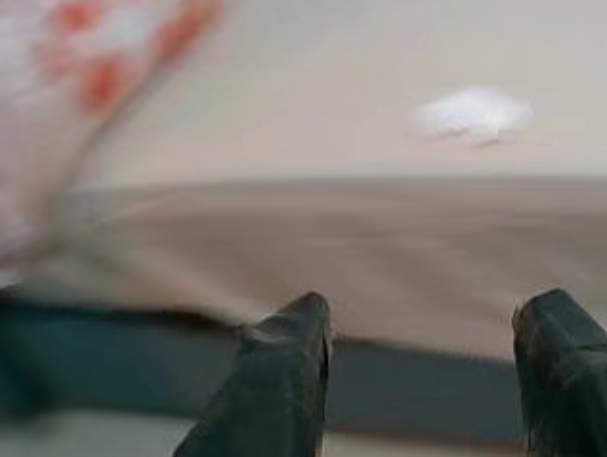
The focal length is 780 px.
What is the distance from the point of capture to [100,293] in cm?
92.0

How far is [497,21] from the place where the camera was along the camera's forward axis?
2.879ft

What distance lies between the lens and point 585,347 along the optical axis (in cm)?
8.5

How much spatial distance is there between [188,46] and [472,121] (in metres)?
0.427

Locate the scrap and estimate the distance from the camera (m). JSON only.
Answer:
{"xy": [476, 113], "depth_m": 0.760}

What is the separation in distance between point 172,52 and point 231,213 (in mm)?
290

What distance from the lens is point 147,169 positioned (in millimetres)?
831

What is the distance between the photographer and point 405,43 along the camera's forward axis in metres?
0.891

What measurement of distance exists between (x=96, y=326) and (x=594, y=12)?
693mm

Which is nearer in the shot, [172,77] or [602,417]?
[602,417]

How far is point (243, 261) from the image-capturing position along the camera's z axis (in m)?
0.831

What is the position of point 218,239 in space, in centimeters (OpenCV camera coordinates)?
(-8.8, 1.2, 82.4)

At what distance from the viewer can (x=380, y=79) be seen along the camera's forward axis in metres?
0.847

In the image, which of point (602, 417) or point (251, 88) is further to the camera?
point (251, 88)

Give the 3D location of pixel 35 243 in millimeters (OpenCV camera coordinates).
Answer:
(-282, 16, 837)

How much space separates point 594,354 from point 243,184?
0.712 meters

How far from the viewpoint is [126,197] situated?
832mm

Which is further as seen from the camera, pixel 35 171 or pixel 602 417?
pixel 35 171
